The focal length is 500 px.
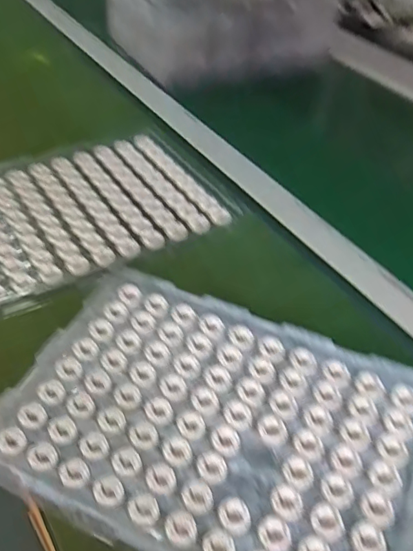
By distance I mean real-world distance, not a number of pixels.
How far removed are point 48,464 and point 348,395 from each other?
26.6 cm

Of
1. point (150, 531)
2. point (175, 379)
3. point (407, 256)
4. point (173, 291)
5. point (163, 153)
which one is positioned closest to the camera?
point (150, 531)

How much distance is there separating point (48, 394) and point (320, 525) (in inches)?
9.79

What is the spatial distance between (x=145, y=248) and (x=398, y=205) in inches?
30.39

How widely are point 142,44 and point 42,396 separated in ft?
2.47

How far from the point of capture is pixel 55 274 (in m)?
0.54

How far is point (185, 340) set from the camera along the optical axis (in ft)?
1.58

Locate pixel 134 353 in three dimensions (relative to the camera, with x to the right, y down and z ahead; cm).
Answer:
(-6.9, 7.5, 46.3)

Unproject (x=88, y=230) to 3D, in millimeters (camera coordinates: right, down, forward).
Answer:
(-141, -50, 598)

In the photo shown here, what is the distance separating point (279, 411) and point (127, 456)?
0.450 feet

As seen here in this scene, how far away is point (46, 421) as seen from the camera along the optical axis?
0.40m

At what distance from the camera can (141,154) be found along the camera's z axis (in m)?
0.72

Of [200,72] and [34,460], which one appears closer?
[34,460]

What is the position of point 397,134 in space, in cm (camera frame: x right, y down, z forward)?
(49.7, -35.8, 145.4)

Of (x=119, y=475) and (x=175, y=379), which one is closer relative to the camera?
(x=119, y=475)

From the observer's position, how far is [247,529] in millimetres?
347

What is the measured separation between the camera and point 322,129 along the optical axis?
1.43 metres

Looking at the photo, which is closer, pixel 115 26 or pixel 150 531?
pixel 150 531

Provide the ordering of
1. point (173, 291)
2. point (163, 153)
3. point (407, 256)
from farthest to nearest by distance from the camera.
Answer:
point (407, 256) > point (163, 153) > point (173, 291)

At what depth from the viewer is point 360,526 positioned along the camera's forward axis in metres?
0.36

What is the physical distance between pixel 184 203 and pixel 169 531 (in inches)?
15.97

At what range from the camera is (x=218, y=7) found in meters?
0.88

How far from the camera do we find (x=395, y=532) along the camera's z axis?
13.94 inches
